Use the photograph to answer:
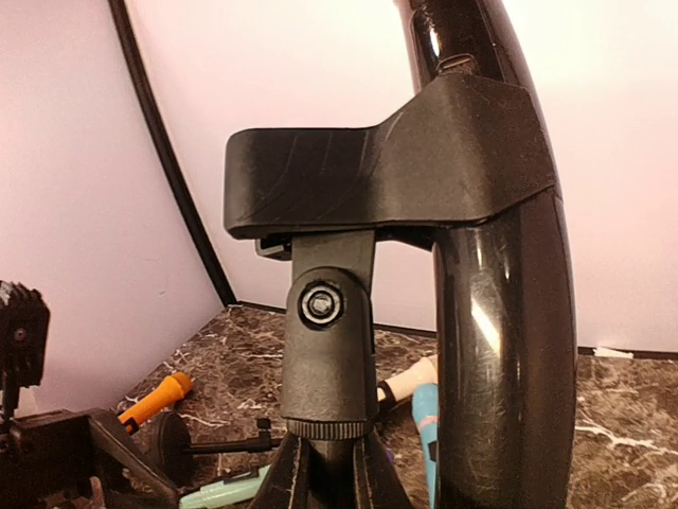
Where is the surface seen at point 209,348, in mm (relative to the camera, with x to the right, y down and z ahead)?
(-256, 198, 731)

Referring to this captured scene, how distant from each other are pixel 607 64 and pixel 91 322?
946mm

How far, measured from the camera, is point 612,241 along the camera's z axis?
372 mm

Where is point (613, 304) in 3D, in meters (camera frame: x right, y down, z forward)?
(0.406, 0.070, 0.404)

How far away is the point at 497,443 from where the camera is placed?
0.066 meters

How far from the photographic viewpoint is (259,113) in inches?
22.97

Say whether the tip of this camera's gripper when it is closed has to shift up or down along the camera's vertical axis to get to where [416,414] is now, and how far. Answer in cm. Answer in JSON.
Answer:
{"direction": "down", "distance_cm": 14.7}

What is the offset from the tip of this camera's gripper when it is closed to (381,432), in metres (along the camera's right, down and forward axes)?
(0.070, 0.183, 0.349)

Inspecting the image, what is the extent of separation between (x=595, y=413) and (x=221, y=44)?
2.627ft

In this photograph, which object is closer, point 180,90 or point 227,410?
point 227,410

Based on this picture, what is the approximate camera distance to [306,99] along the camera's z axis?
20.51 inches

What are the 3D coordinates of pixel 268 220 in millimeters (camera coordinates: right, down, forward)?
(-14, -8, 82)

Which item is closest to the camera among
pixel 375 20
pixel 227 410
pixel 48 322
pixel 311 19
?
pixel 48 322

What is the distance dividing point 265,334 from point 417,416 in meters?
0.393

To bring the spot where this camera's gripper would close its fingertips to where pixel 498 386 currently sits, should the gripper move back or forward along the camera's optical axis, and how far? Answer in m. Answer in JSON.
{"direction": "back", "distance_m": 0.026}

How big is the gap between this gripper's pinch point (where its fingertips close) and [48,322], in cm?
15.9

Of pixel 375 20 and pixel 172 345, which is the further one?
pixel 172 345

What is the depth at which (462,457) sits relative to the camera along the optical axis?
7.1 centimetres

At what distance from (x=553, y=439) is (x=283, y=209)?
8.2cm

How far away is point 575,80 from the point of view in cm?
31.2

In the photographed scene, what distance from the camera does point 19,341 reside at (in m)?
0.133

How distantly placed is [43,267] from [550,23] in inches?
34.84

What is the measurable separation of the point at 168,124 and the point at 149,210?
200mm

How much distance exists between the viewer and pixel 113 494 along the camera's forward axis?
16.1cm

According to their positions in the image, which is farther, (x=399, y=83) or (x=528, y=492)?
(x=399, y=83)

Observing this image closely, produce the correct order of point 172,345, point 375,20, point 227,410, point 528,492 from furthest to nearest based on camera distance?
point 172,345
point 227,410
point 375,20
point 528,492

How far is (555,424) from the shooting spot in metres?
0.063
